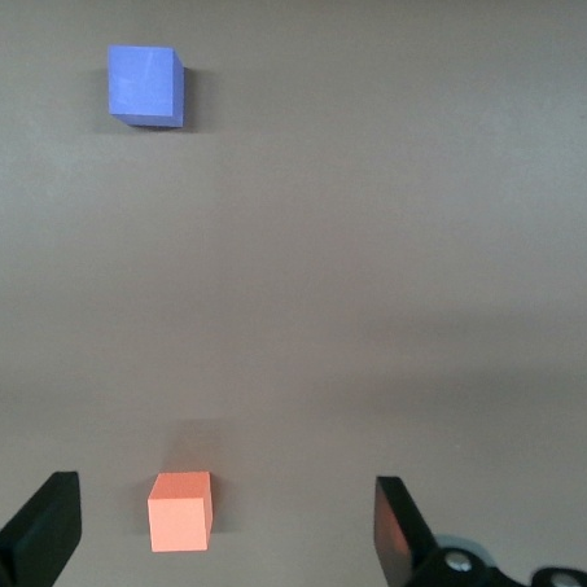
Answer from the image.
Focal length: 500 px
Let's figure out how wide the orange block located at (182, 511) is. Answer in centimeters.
7.1 cm
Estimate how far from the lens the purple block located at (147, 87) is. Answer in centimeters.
45.9 cm
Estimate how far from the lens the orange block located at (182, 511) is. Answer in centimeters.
53.8 cm
